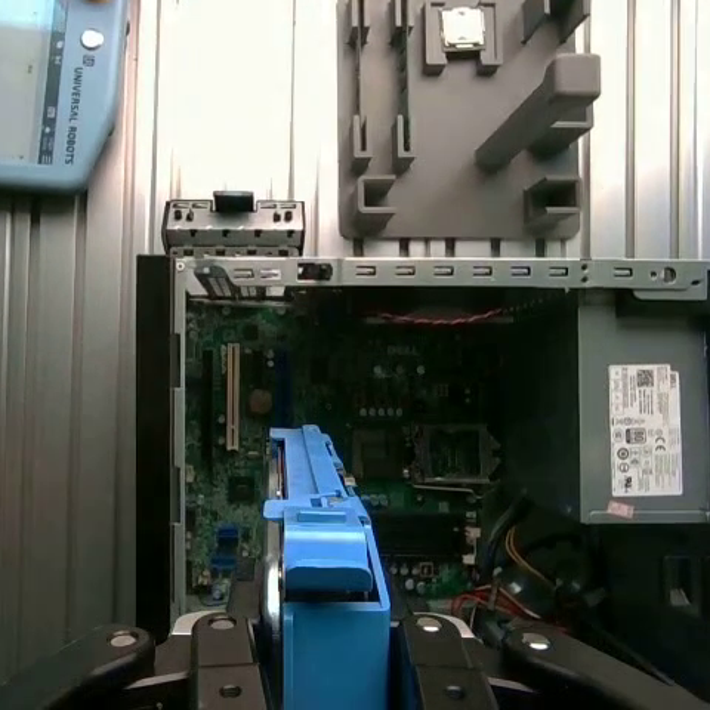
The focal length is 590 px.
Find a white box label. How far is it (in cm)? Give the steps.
Pixel: (642, 391)
Opposite edges: (643, 366), (647, 496)
Span in the image = √((647 − 643)² + (496 − 366)²) = 130 px
True span ≈ 7.7 cm
Depth = focal length × true span / span in the image = 590 × 7.7 / 130 = 34.9 cm
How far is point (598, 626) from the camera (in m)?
0.47
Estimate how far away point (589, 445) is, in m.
0.34
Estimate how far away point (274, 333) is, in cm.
48.3
